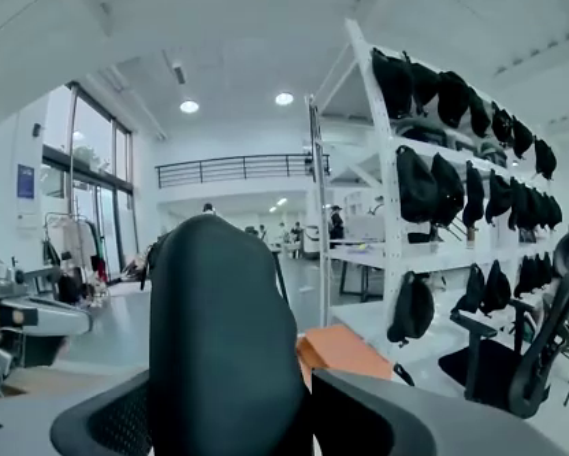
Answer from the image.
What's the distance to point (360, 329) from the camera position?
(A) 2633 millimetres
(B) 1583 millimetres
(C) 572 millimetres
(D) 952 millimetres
D
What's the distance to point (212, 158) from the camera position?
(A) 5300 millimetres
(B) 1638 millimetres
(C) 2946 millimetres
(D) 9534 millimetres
A
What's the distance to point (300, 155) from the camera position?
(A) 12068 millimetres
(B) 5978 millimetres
B
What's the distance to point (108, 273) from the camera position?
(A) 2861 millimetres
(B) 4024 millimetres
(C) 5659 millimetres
A
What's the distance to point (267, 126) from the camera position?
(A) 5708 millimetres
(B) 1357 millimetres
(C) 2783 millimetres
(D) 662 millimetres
A
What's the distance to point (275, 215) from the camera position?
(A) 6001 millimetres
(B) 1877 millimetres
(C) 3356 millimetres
A
